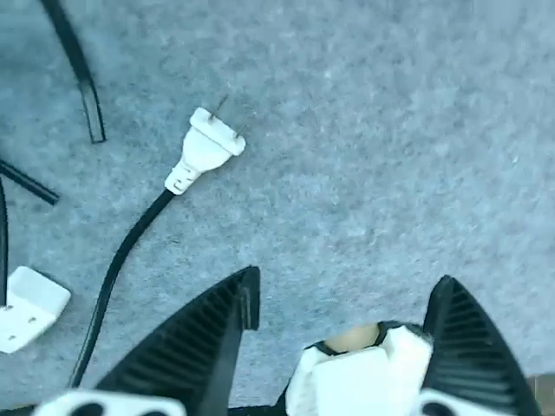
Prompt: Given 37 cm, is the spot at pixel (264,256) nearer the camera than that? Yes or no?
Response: yes

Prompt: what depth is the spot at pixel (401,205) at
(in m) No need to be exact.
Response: ~0.19 m

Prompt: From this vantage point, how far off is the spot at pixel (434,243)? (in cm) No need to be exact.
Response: ~20 cm

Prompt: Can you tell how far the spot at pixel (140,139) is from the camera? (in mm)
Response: ~168 mm

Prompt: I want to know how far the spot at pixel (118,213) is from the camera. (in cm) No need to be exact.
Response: ~19 cm

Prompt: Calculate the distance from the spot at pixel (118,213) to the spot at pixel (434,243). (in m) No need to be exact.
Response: ~0.16 m

